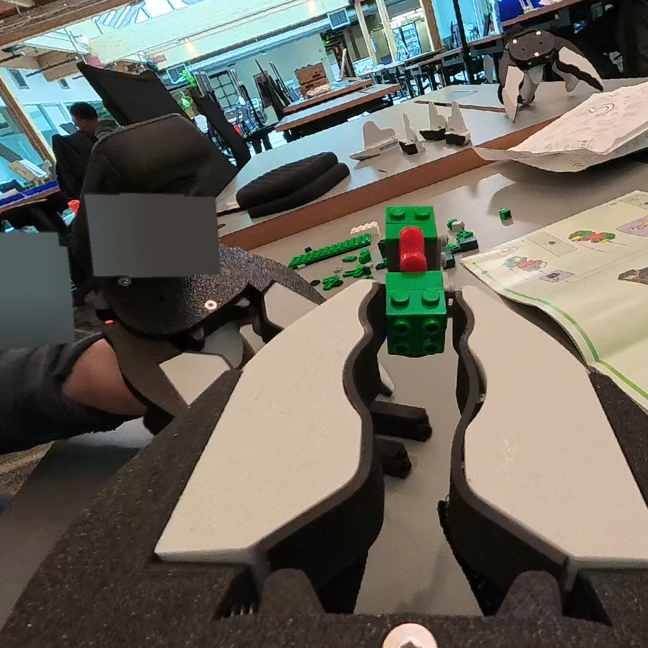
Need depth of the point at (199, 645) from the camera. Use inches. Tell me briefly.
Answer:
In this image, the depth of the point at (199, 645) is roughly 2 in.
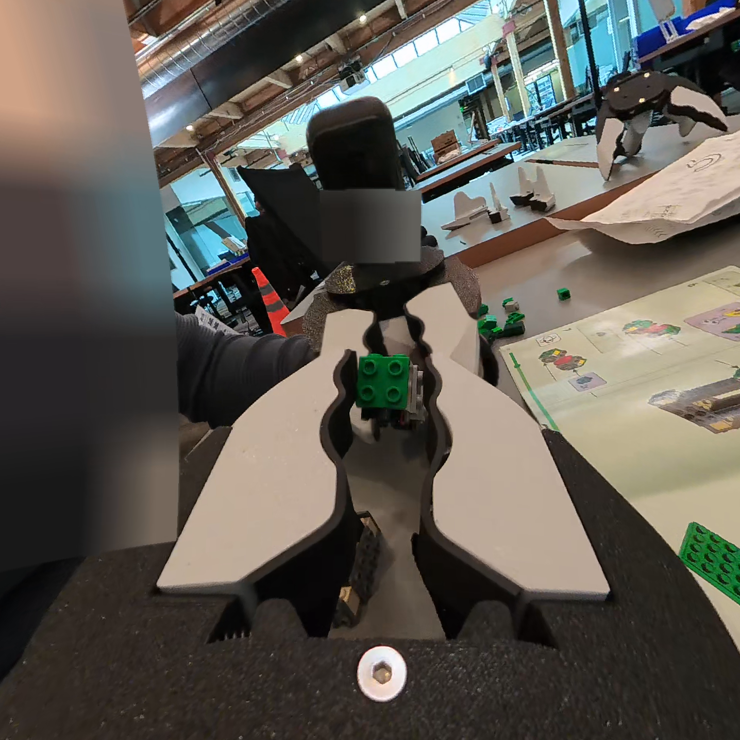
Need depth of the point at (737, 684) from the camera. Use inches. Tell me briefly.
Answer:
In this image, the depth of the point at (737, 684) is roughly 2 in.
